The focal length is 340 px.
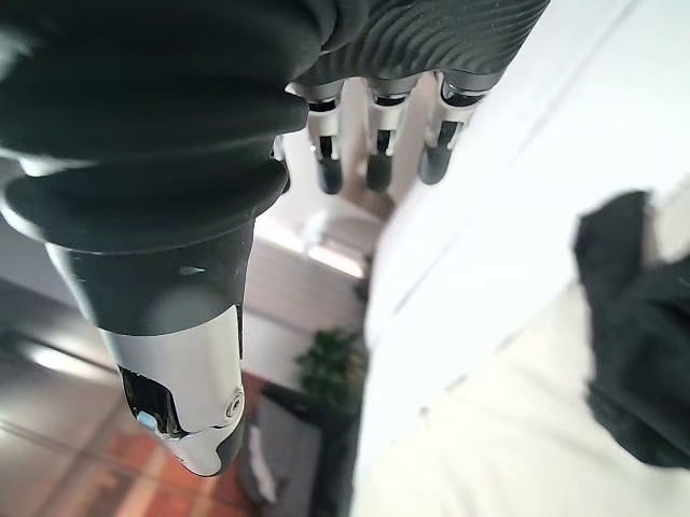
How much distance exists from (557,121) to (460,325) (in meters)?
0.410

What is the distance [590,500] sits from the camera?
344mm

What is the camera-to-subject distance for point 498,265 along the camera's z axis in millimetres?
622

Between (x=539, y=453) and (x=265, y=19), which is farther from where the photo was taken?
(x=539, y=453)

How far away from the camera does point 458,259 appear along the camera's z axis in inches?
30.20

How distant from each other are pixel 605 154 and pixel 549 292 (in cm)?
21.5

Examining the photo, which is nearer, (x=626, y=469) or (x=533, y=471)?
(x=626, y=469)

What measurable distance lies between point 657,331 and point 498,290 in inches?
12.47

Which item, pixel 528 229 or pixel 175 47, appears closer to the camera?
pixel 175 47

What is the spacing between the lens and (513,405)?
1.564 ft

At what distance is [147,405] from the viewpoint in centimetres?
7.6

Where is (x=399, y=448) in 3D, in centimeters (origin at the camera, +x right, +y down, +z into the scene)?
(14.4, 37.7, 72.5)

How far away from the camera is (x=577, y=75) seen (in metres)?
0.619

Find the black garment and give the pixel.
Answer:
(636, 355)

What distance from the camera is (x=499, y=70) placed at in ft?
0.305

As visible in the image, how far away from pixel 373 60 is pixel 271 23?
0.041 meters

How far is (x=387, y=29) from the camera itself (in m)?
0.074

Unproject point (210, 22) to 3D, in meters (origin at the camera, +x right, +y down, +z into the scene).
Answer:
(-0.015, -0.032, 0.044)
